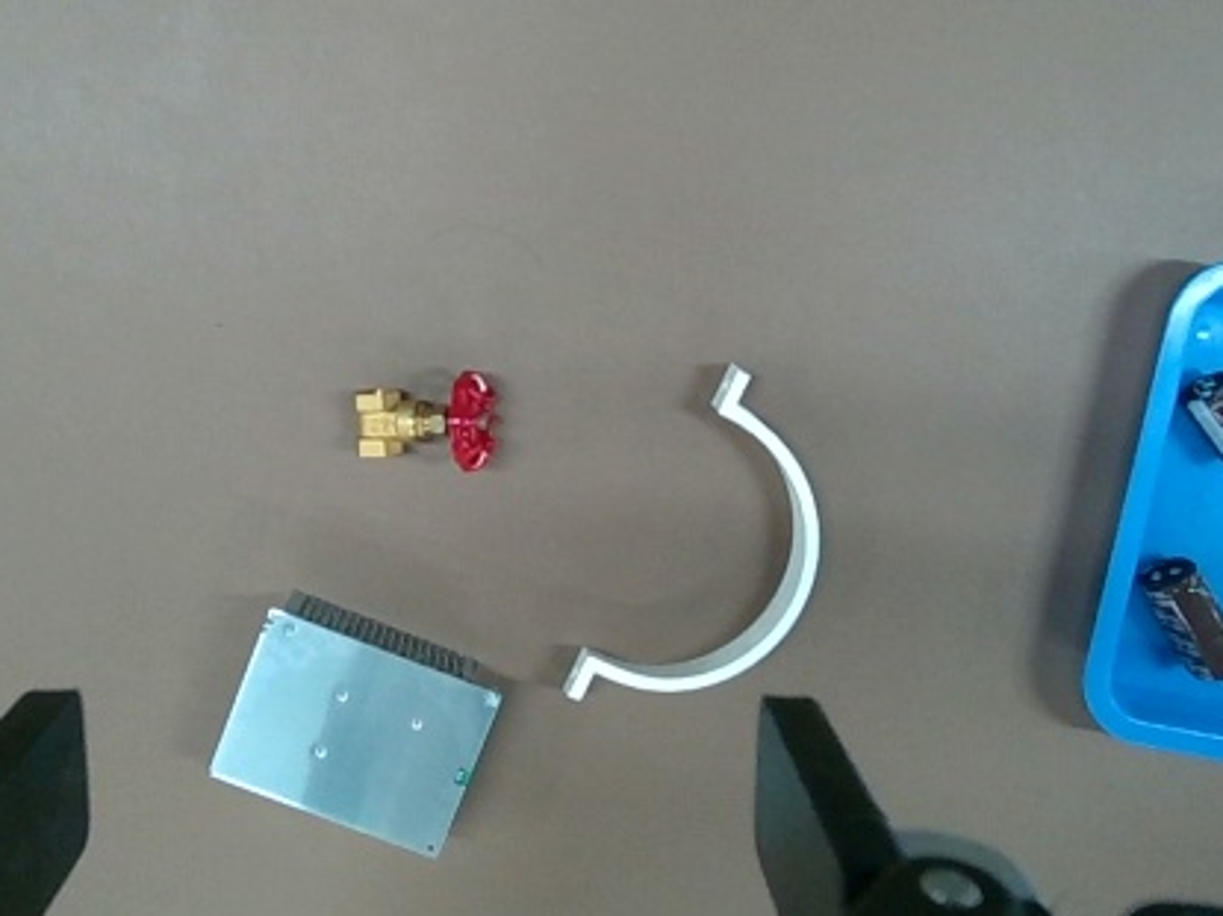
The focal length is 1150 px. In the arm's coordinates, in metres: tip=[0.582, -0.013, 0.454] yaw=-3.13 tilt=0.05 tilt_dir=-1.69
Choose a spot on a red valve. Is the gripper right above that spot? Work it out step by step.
Red valve: pixel (472, 402)
Going straight down, the gripper lands at: (469, 419)
Offset right in the image ~ 0.001 m
Offset up in the image ~ 0.009 m
Image right, in the arm's axes = (cos(yaw), sin(yaw)) = (cos(-3.13), sin(-3.13)) = (-1.000, -0.012)
Image up, in the arm's axes = (-sin(yaw), cos(yaw)) = (0.012, -1.000)
Move = offset right * image right + offset up * image up = 0.001 * (-1.000, -0.012) + 0.009 * (0.012, -1.000) = (-0.001, -0.009) m
Target = tip + move = (0.582, -0.013) + (-0.001, -0.009) = (0.581, -0.022) m
Length of the move = sqrt((-0.001)**2 + (-0.009)**2) = 0.009 m
Lined up (within 0.02 m)? 0.009 < 0.02, so yes
